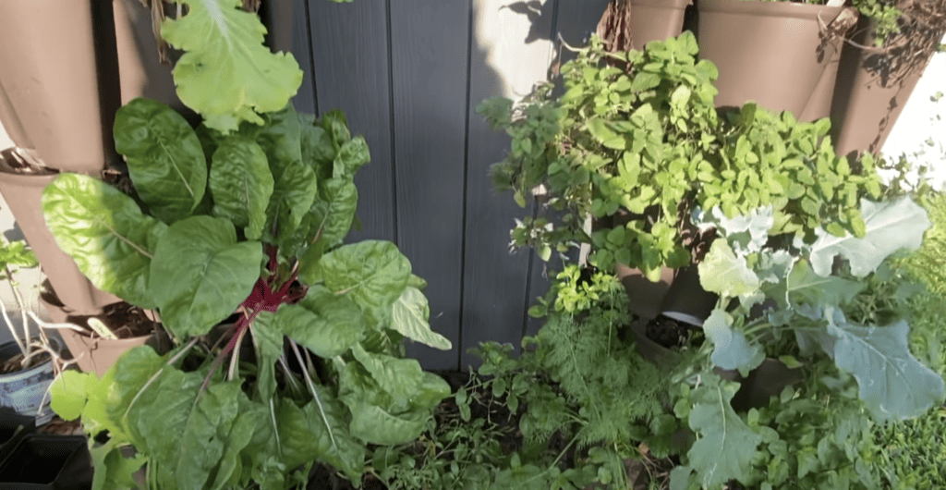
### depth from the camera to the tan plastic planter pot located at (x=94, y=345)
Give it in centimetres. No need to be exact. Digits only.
73

